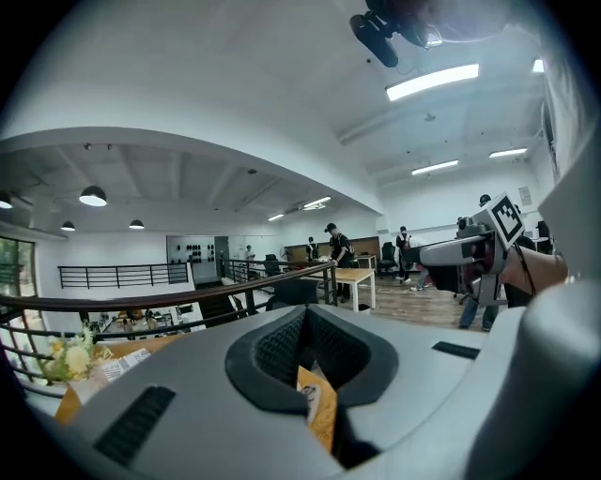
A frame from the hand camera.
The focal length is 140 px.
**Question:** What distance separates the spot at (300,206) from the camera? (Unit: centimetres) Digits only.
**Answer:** 615.2

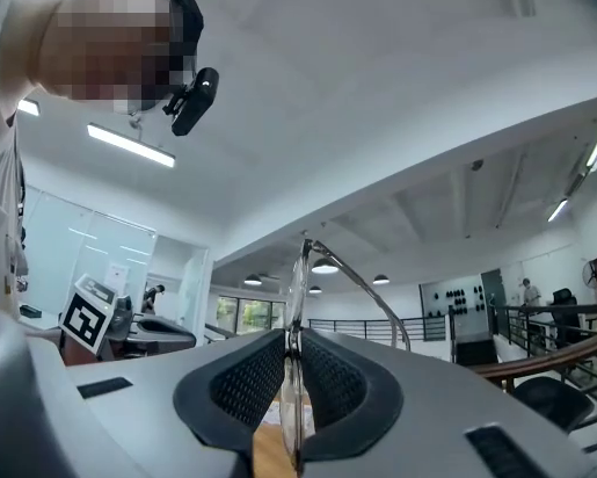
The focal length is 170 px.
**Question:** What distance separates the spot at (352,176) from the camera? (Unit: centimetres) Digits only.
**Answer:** 142.6

